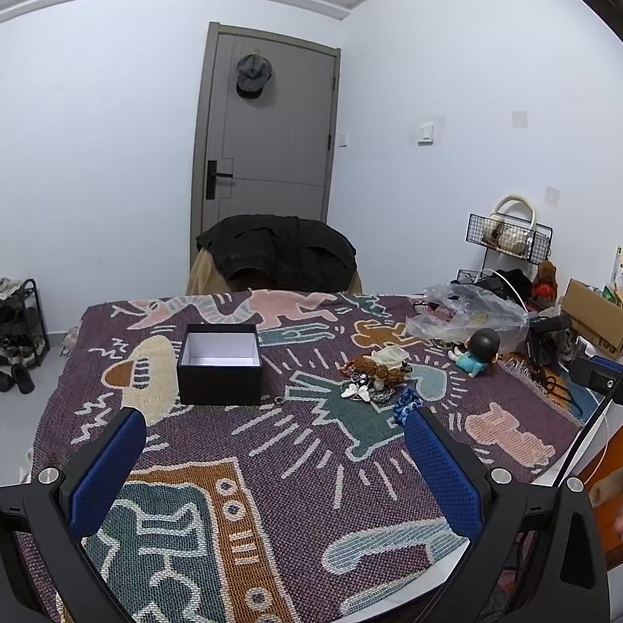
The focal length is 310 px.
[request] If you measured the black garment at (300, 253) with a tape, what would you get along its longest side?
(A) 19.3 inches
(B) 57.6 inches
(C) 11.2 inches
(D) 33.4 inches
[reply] A
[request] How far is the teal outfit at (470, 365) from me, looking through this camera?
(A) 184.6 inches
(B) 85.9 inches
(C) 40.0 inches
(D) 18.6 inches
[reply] D
